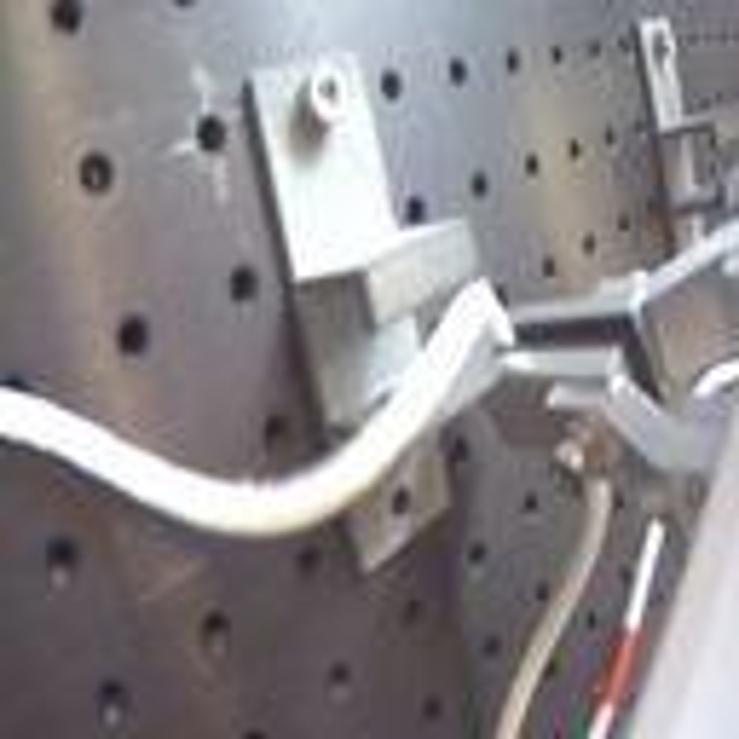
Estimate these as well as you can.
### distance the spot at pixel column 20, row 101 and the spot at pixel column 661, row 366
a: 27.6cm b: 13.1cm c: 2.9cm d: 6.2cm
b

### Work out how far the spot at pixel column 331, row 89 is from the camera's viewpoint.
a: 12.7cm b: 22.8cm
a

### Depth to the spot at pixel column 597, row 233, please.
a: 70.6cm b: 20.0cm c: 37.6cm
b

